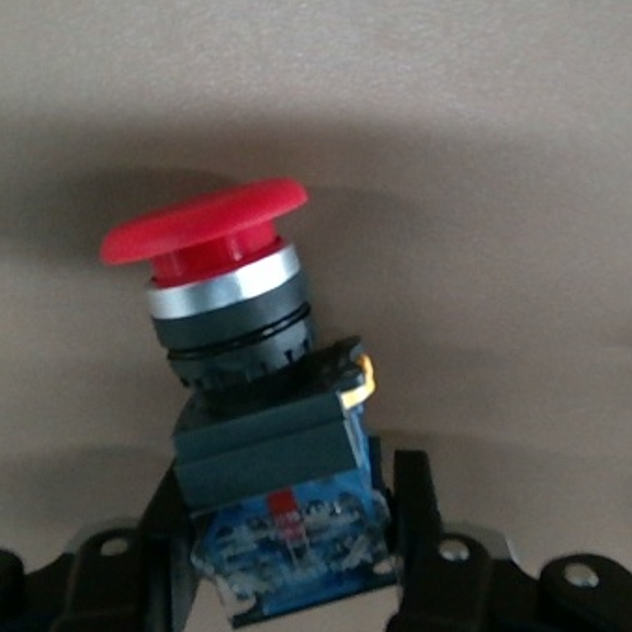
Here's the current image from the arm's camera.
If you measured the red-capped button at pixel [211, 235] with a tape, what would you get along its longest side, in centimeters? approx. 3.3 centimeters
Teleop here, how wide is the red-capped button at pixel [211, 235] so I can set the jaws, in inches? approx. 0.6 inches
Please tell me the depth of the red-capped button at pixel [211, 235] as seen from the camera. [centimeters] approx. 12.7 centimeters
